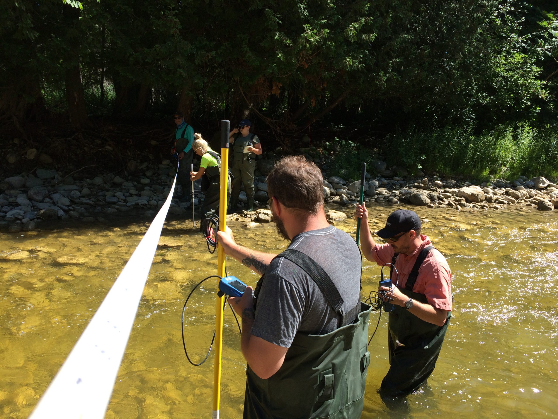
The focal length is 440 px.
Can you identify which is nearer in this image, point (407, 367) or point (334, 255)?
point (334, 255)

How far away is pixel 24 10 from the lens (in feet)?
25.5

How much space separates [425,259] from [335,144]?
1188cm

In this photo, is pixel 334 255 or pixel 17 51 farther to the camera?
pixel 17 51

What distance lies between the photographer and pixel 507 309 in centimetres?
536

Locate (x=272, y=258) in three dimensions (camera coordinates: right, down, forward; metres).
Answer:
(-0.04, 0.26, 2.35)

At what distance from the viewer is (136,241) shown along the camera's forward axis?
7441mm

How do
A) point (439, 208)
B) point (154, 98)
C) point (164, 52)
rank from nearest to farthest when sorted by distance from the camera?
1. point (164, 52)
2. point (439, 208)
3. point (154, 98)

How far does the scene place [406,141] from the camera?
561 inches

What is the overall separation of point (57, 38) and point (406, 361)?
333 inches

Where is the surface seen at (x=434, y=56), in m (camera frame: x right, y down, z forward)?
(4.67, -4.60, 13.23)

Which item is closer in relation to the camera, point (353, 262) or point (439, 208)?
point (353, 262)

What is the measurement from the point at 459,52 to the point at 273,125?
593cm

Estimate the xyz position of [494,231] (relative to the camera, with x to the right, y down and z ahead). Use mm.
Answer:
(4337, 446, 8852)

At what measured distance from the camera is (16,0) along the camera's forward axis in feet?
23.7

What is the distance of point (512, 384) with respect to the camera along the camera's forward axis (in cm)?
383

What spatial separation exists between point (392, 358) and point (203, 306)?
8.64 feet

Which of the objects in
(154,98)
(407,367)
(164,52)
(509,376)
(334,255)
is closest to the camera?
(334,255)

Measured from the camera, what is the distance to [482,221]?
9633 millimetres

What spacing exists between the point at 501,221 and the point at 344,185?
396 centimetres

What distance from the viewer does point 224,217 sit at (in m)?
2.40

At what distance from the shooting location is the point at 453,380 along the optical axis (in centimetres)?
387

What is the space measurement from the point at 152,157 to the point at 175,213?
340 centimetres
